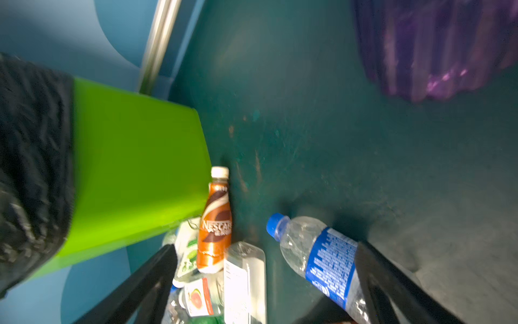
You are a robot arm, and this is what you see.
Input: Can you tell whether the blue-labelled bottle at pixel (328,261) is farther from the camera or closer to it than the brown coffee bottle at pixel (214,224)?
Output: closer
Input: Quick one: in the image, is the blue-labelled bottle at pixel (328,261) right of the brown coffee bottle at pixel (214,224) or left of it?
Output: right
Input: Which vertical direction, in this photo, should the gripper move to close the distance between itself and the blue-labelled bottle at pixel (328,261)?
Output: down
